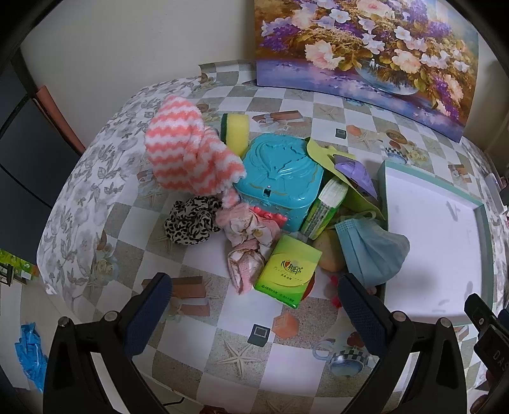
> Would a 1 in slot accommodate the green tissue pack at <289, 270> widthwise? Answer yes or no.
No
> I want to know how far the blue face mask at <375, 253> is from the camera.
6.7 in
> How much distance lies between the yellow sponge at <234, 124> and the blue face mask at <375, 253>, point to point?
7.7 in
